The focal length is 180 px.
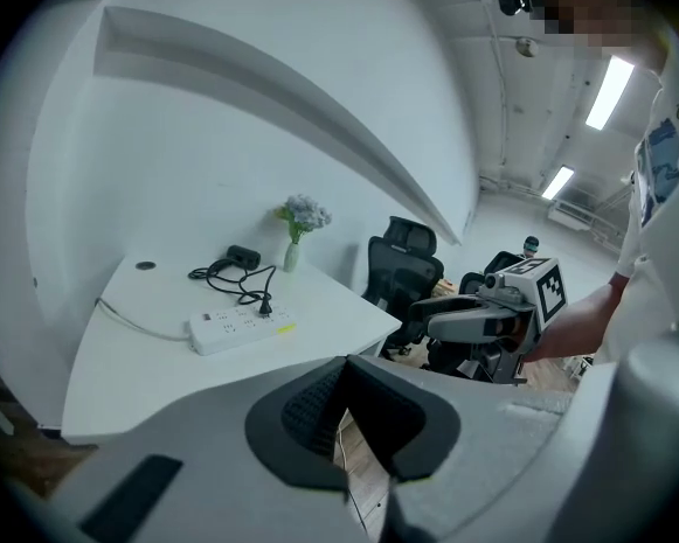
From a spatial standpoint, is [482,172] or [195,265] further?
[482,172]

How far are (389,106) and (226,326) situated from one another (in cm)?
123.7

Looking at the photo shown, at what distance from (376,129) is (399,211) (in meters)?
0.879

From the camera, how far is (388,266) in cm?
111.9

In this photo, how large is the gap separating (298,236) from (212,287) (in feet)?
1.304

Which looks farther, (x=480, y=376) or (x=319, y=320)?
(x=480, y=376)

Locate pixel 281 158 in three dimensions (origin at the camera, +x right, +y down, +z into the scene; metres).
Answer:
(-0.262, -0.496, 0.676)

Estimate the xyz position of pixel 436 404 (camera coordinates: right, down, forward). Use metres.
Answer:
(0.034, 0.049, 0.050)

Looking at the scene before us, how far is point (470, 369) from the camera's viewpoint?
0.788m

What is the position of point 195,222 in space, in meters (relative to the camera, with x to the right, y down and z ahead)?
(-0.543, -0.179, 0.552)

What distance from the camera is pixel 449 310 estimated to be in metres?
0.220

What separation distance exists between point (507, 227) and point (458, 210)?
2351 mm

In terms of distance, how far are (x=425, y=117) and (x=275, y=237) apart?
1448 millimetres

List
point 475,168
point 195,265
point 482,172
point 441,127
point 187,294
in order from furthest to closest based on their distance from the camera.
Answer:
point 482,172, point 475,168, point 441,127, point 195,265, point 187,294

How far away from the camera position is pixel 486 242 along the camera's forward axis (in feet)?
12.217

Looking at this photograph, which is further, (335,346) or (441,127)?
(441,127)

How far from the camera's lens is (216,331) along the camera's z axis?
290mm

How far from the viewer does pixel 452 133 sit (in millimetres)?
1452

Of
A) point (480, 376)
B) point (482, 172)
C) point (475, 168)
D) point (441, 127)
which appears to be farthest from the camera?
point (482, 172)

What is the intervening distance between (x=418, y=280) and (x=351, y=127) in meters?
0.932

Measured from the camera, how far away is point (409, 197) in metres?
1.572

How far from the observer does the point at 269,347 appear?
1.112 ft

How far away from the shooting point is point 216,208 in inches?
23.11
